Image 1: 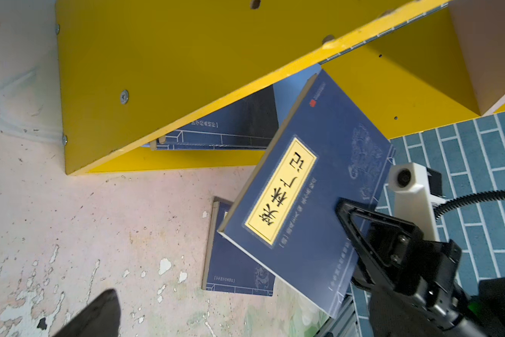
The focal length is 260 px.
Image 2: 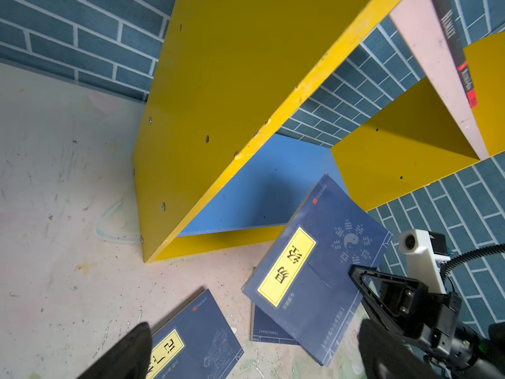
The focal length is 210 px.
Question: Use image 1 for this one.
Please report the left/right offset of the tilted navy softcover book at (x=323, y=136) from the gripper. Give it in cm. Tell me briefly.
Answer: Best guess: 7.7 cm right.

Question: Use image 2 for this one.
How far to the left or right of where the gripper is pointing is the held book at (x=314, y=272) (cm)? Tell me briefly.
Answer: Roughly 7.5 cm right.

